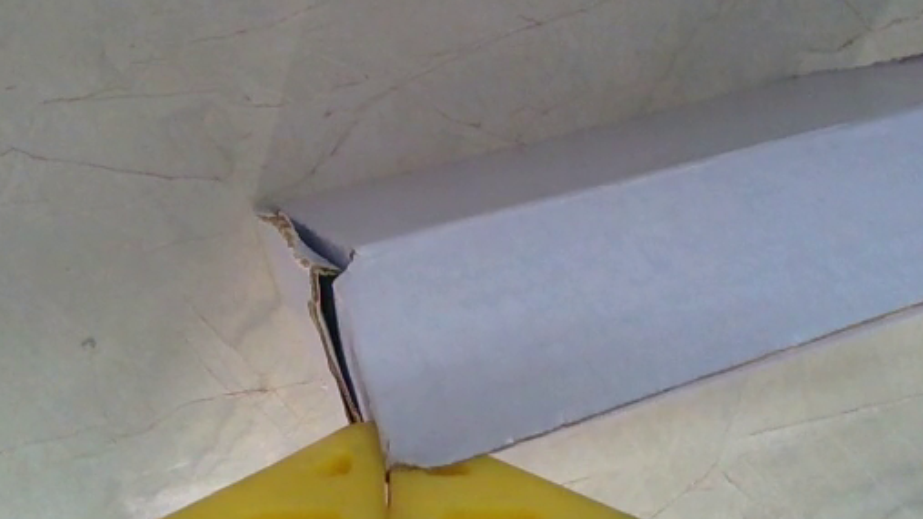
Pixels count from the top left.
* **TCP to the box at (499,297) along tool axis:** 1.0 centimetres
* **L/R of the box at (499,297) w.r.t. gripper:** right
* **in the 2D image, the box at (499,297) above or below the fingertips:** above
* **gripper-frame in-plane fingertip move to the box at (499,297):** right 1.4 centimetres, then up 2.0 centimetres
